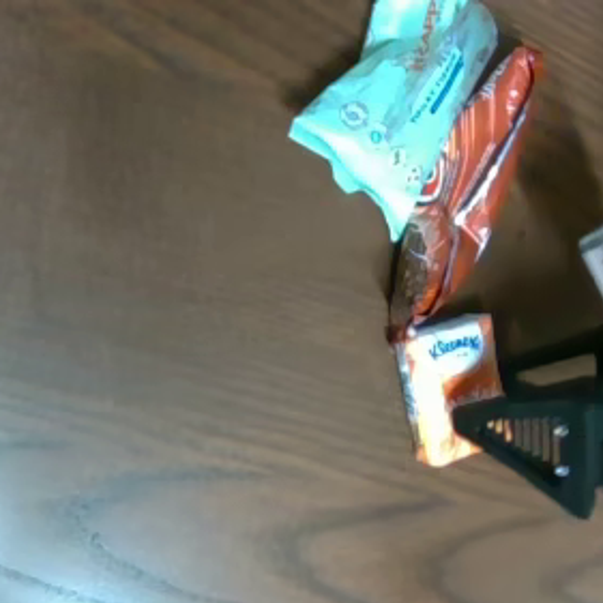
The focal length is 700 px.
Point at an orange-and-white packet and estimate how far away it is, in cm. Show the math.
Location: (445, 353)
Opposite edges: (432, 464), (475, 96)
Apparent size = √((475 − 432)² + (464 − 96)²) = 371 px
Real size ≈ 19.6 cm
Distance = focal length × real size ÷ apparent size = 700 × 19.6 ÷ 371 = 37.0 cm
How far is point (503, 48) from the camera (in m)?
0.393
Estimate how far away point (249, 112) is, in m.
0.348
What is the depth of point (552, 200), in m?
0.417
